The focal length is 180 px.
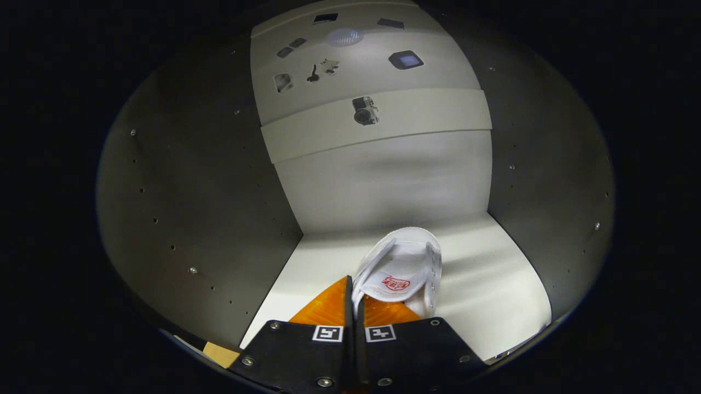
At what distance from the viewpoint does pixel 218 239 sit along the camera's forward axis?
0.14 metres

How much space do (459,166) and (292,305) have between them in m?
0.30

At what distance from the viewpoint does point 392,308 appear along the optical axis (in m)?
0.09

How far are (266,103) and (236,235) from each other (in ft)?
0.71

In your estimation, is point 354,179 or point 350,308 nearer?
point 350,308

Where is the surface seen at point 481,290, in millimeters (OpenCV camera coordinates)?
(130, 102, 129)

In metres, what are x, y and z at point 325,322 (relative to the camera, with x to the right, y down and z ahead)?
(-0.017, 0.074, 0.077)

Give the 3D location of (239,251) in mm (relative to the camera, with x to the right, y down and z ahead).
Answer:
(-132, 62, 167)

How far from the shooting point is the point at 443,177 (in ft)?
0.74

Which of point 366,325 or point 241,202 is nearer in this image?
point 366,325

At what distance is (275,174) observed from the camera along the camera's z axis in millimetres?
256

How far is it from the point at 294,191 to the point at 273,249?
106mm

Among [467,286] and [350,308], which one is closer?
[350,308]

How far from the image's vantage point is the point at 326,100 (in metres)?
0.20

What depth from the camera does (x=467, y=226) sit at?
9.03 inches

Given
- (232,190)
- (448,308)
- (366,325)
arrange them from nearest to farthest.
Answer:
1. (366,325)
2. (448,308)
3. (232,190)

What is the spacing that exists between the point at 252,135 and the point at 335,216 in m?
0.19

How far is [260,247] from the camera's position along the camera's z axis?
0.665 ft

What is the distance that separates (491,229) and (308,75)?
1.197ft

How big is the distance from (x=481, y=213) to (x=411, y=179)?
14.3 centimetres

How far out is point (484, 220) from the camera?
22.6cm

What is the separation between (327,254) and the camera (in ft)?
0.83

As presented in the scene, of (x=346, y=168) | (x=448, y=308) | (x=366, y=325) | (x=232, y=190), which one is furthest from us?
(x=346, y=168)
